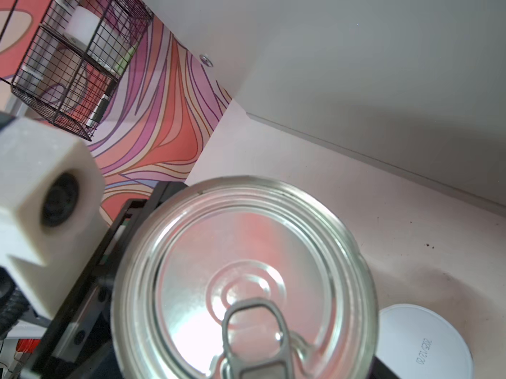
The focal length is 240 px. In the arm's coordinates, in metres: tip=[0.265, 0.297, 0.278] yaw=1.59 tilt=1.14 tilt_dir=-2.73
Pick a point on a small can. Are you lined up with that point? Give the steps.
Small can: at (244, 304)
Spot straight below the gripper: (379, 359)
Gap right in the image ≈ 0.021 m (measured in the arm's xy plane; from this camera angle, the point appears left of the landing spot)
Gap up in the image ≈ 0.012 m
Image right, in the arm's axes = (cos(yaw), sin(yaw)) = (cos(1.59), sin(1.59)) = (-0.019, 1.000)
Image up, in the arm's axes = (-sin(yaw), cos(yaw)) = (-1.000, -0.019)
Move = gap right * image right + gap up * image up = 0.021 * (-0.019, 1.000) + 0.012 * (-1.000, -0.019) = (-0.012, 0.021) m
Target = tip + move = (0.265, 0.297) + (-0.012, 0.021) = (0.253, 0.318) m
Distance to move = sqrt((-0.012)^2 + 0.021^2) = 0.024 m
Lined up (within 0.02 m)? 0.024 >= 0.02, so no
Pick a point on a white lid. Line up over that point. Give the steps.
White lid: at (424, 351)
Spot straight below the gripper: (379, 359)
Gap right in the image ≈ 0.048 m
Gap up in the image ≈ 0.005 m
Image right, in the arm's axes = (cos(yaw), sin(yaw)) = (cos(1.59), sin(1.59)) = (-0.019, 1.000)
Image up, in the arm's axes = (-sin(yaw), cos(yaw)) = (-1.000, -0.019)
Move = gap right * image right + gap up * image up = 0.048 * (-0.019, 1.000) + 0.005 * (-1.000, -0.019) = (-0.006, 0.048) m
Target = tip + move = (0.265, 0.297) + (-0.006, 0.048) = (0.259, 0.345) m
Distance to move = sqrt((-0.006)^2 + 0.048^2) = 0.048 m
Lined up before the move (within 0.02 m)? 0.048 >= 0.02, so no
